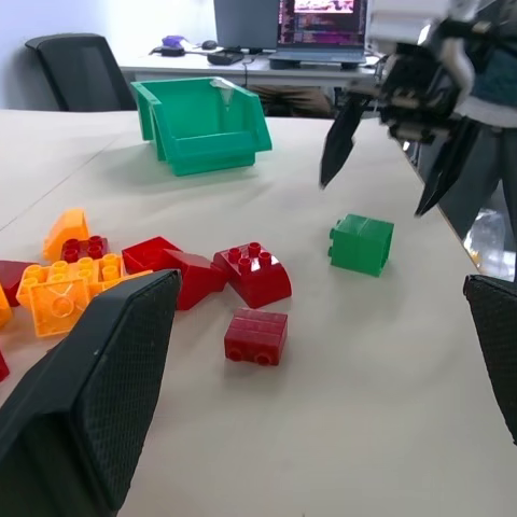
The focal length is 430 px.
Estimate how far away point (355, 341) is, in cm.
26.6
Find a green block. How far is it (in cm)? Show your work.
Position in the image: (361, 239)
Opposite edges: (330, 237), (389, 251)
Size in pixels = sqrt((389 - 330)^2 + (251 - 237)^2) = 61 px
Physical size ≈ 4.4 cm
Depth = focal length * physical size / size in pixels = 430 * 4.4 / 61 = 31.0 cm
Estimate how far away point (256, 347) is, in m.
0.23
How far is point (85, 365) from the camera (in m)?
0.06
